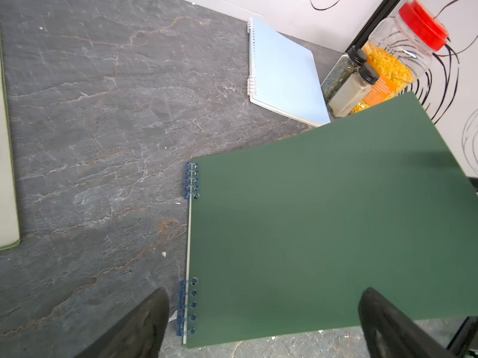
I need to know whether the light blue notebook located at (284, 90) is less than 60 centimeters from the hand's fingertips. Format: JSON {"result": true}
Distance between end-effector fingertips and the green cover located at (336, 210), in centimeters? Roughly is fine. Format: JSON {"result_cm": 12}
